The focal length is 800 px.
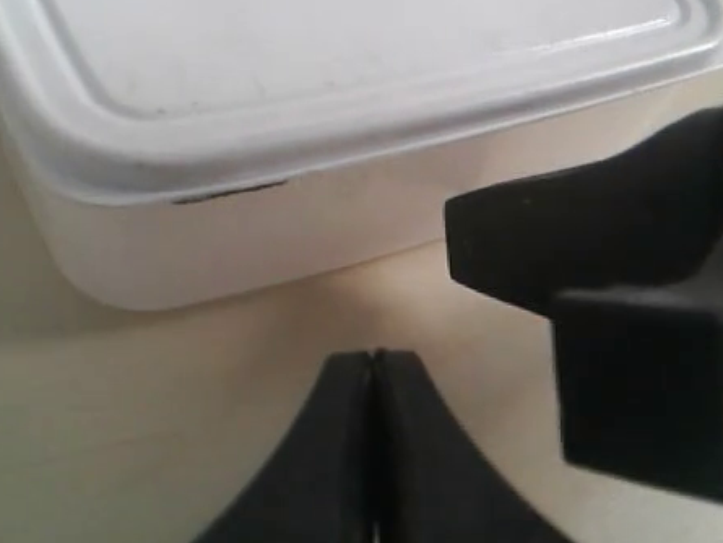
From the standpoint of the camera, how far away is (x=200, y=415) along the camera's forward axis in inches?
7.35

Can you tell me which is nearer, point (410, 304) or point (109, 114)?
point (109, 114)

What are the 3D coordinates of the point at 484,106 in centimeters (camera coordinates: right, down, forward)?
(2.7, -3.6, 17.4)

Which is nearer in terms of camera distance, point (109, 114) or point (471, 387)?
point (109, 114)

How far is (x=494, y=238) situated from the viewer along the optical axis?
16.2cm

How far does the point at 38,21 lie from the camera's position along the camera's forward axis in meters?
0.152

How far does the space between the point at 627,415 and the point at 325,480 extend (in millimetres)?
32

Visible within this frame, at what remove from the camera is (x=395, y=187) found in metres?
0.181

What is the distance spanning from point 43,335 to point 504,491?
0.454 feet

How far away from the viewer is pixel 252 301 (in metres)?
0.206

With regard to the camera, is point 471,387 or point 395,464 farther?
point 471,387

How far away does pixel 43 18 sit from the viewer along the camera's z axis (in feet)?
0.503

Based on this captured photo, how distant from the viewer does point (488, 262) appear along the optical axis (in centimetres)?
16.4

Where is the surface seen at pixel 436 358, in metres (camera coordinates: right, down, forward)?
(0.019, 0.022, 0.210)

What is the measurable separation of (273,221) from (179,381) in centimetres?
4.8

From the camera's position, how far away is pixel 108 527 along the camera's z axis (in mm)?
170

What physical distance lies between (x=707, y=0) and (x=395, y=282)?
116mm

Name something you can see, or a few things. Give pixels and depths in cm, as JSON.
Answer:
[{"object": "box", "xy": [319, 56], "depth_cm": 16.9}]
